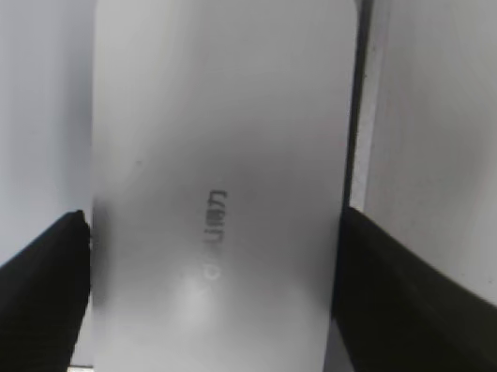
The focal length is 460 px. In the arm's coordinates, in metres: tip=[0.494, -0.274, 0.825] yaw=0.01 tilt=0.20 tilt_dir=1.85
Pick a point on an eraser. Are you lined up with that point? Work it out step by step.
Eraser: at (219, 105)
Spot straight below the gripper: (207, 240)
Offset right in the picture ≈ 0.003 m
Offset up in the picture ≈ 0.036 m
Picture right, in the arm's axes = (cos(yaw), sin(yaw)) = (cos(0.01), sin(0.01)) = (1.000, 0.010)
Picture up, in the arm's axes = (-sin(yaw), cos(yaw)) = (-0.010, 1.000)
Move = offset right × picture right + offset up × picture up = 0.003 × (1.000, 0.010) + 0.036 × (-0.010, 1.000) = (0.003, 0.036) m
New position = tip + move = (0.494, -0.274) + (0.003, 0.036) = (0.497, -0.238) m
Distance to move = √(0.003² + 0.036²) = 0.036 m
Lined up (within 0.02 m)? 0.036 ≥ 0.02, so no
